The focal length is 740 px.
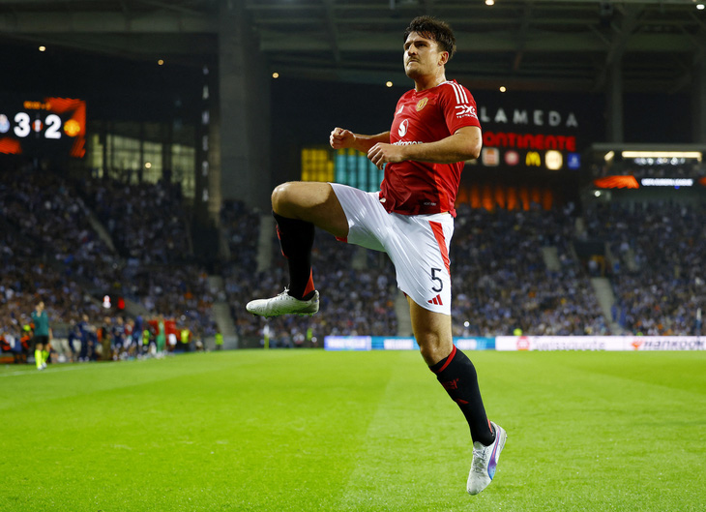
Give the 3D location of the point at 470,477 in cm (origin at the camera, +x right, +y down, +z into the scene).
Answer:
(79, 148, 497)

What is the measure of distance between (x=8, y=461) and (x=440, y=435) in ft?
15.3

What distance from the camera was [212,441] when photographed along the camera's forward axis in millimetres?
8250

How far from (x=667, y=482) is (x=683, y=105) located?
2154 inches

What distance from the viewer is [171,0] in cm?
4228

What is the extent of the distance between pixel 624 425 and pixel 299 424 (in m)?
4.17

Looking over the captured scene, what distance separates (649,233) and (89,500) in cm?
4726

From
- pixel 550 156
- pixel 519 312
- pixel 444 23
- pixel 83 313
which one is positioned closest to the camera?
pixel 444 23

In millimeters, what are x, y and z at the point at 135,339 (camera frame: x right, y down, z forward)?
(-8613, 3299, 29422)

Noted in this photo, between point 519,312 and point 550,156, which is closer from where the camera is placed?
point 519,312

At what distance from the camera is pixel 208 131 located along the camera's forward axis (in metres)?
46.8

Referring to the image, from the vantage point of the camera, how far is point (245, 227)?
144 ft

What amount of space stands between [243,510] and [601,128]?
53336mm

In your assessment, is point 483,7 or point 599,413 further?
point 483,7

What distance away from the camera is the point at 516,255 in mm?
46062

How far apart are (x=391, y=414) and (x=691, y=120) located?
47559 millimetres

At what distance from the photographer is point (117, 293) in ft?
121

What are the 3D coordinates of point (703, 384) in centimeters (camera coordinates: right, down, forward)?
(719, 264, 1522)

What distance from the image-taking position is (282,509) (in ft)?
17.4

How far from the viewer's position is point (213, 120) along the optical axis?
156ft

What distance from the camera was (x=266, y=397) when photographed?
13.2m

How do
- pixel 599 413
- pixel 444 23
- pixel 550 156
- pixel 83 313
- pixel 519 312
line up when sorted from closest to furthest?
1. pixel 444 23
2. pixel 599 413
3. pixel 83 313
4. pixel 519 312
5. pixel 550 156

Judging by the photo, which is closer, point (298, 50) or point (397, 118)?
point (397, 118)
